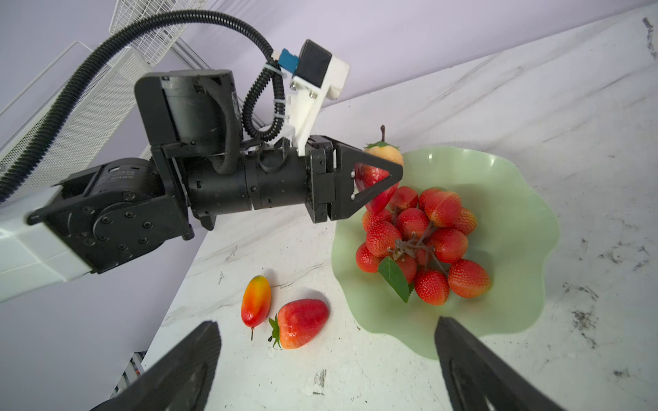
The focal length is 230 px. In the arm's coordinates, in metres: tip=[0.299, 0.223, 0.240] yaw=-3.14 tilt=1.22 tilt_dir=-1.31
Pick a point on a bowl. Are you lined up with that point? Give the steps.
Bowl: pixel (516, 199)
Spot straight below the gripper: (449, 367)
Error right in the image ~ 0.113 m
Error up in the image ~ 0.118 m
Image right, in the arm's axes = (cos(yaw), sin(yaw)) = (cos(-3.14), sin(-3.14)) = (-1.000, -0.002)
Image up, in the arm's axes = (-sin(yaw), cos(yaw)) = (0.002, -1.000)
Move = error right * image right + error up * image up = 0.113 * (-1.000, -0.002) + 0.118 * (0.002, -1.000) = (-0.113, -0.118) m
Goal = tip + move = (0.299, 0.223) + (-0.113, -0.118) = (0.186, 0.105) m
Distance to move = sqrt((-0.113)**2 + (-0.118)**2) = 0.163 m
Lined up (within 0.02 m)? 0.163 >= 0.02, so no
